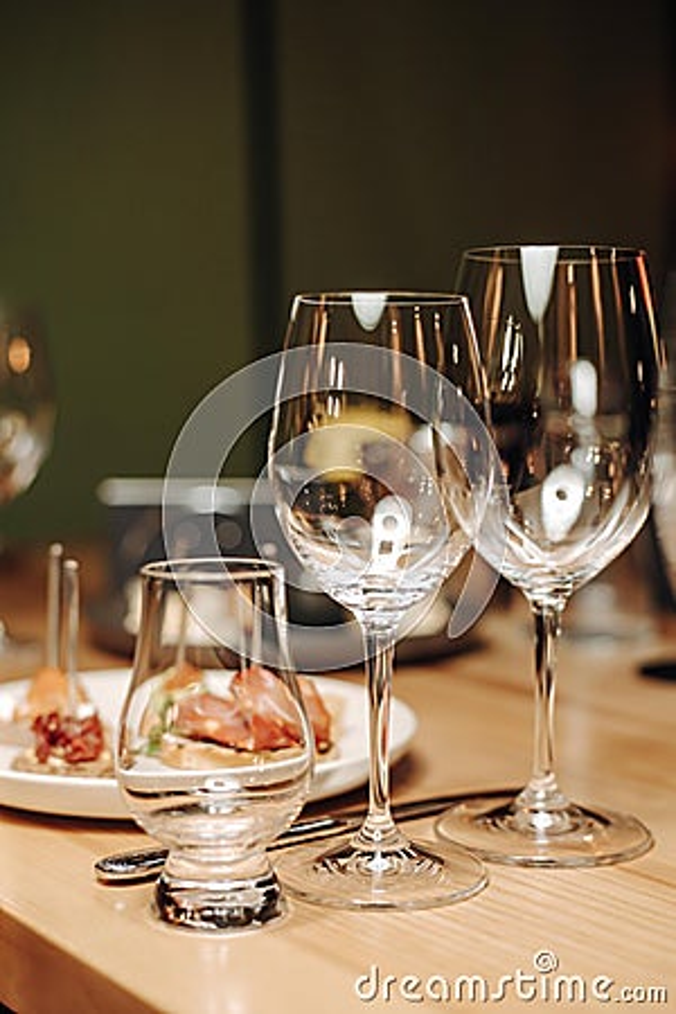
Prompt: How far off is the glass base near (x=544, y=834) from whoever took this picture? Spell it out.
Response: One hundred six centimetres

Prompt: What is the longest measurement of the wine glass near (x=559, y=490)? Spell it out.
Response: Twenty-three centimetres

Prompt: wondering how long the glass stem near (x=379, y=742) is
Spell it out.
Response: Eight centimetres

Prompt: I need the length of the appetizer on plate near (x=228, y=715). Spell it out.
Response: Six centimetres

